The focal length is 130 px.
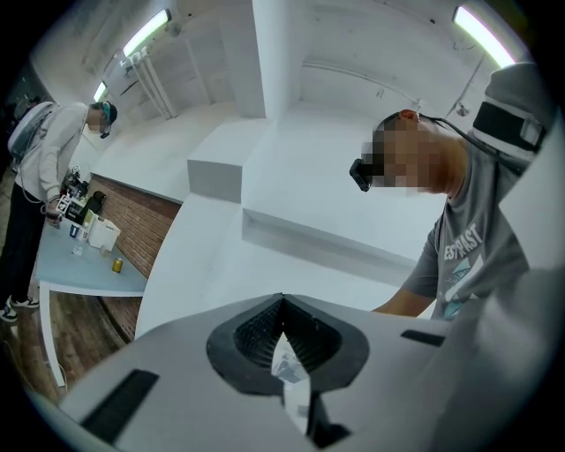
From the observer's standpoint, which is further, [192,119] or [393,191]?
[192,119]

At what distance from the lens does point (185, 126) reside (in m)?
1.25

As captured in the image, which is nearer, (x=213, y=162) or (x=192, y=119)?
(x=213, y=162)

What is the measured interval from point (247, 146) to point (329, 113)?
1138 mm

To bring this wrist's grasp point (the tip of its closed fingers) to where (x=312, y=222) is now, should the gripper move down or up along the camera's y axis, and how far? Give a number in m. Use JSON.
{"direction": "up", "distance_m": 0.078}

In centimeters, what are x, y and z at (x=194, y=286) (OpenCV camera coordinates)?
(-43.5, 29.8, 56.1)

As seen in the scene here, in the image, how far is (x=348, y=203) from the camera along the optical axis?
28.75 inches

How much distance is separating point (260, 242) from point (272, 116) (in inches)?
37.20

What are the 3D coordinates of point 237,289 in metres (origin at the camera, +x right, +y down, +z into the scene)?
(-0.264, 0.367, 0.718)

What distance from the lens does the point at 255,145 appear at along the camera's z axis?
26.21 inches

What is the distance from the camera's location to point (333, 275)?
2.401 feet

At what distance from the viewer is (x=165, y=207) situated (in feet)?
3.36

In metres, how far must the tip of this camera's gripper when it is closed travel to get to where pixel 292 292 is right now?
0.68

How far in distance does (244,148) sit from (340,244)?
0.79 m

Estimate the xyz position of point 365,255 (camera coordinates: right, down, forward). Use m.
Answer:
(0.535, 0.185, 0.760)

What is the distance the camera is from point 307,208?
2.362ft

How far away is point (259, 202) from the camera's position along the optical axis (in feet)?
2.43

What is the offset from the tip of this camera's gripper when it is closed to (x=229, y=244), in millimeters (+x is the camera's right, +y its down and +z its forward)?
(-293, 42, 587)

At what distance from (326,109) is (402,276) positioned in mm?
1736

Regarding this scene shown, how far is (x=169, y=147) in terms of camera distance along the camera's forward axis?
3.670ft

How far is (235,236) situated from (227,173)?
1.131 ft

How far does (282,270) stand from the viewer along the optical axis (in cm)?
75.7

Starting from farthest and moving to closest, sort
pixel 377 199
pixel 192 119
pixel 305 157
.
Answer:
pixel 192 119
pixel 305 157
pixel 377 199

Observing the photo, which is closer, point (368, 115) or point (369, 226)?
point (369, 226)

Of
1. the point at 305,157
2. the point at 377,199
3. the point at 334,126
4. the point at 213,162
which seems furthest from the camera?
the point at 334,126

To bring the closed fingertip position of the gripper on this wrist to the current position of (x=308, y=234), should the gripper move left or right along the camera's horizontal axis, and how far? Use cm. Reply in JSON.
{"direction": "right", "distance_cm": 14.8}

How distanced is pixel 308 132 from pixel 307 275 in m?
1.11
